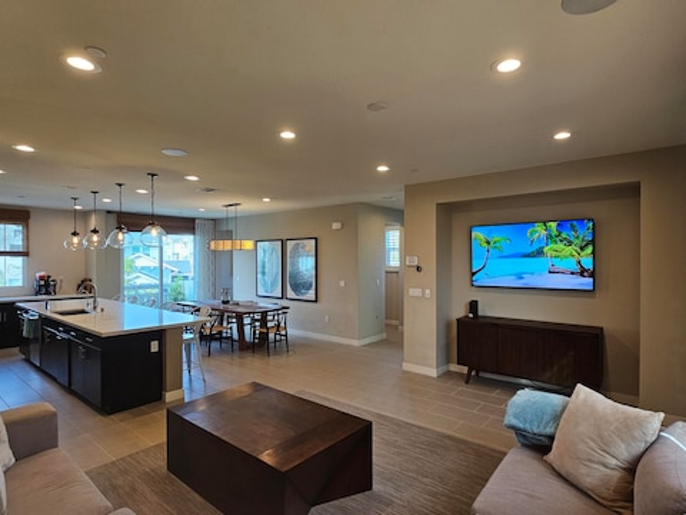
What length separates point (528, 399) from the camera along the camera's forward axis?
238 cm

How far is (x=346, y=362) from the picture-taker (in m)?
6.05

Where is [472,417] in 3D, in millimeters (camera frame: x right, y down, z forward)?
(1301, 1592, 3860)

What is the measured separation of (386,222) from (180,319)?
446 cm

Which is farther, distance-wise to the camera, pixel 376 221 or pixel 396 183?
pixel 376 221

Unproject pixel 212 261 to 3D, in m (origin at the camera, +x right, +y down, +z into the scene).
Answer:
(-3.19, 0.09, 9.89)

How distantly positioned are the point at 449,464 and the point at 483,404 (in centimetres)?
140

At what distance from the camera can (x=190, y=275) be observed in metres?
9.84

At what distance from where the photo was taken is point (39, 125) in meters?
3.14

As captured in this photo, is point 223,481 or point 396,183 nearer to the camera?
point 223,481

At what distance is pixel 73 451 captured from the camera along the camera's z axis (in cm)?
338

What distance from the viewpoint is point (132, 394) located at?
4.27 metres

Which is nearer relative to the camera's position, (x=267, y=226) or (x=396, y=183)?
(x=396, y=183)

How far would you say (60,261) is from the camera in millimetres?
8292

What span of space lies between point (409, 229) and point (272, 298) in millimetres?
4402

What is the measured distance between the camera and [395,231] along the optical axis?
29.4 ft

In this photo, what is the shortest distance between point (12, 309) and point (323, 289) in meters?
5.32

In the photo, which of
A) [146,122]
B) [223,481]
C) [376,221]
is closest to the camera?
[223,481]

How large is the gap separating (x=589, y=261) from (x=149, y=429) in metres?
4.84

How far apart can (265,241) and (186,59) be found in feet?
22.5

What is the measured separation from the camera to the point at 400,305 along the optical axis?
8844 millimetres

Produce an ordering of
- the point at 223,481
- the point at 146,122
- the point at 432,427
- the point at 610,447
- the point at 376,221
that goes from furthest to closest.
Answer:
the point at 376,221, the point at 432,427, the point at 146,122, the point at 223,481, the point at 610,447

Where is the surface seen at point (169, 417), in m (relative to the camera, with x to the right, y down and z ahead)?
(-1.25, 1.15, 2.93)
